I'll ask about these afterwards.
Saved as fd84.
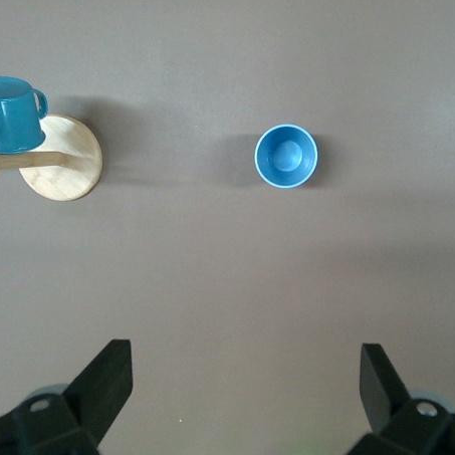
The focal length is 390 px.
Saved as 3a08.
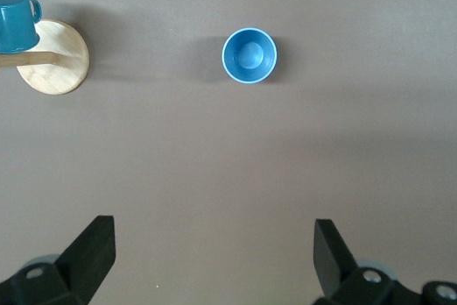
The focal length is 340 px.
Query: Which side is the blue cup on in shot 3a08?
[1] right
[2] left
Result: 2
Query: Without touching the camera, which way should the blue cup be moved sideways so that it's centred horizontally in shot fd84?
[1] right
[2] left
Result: 1
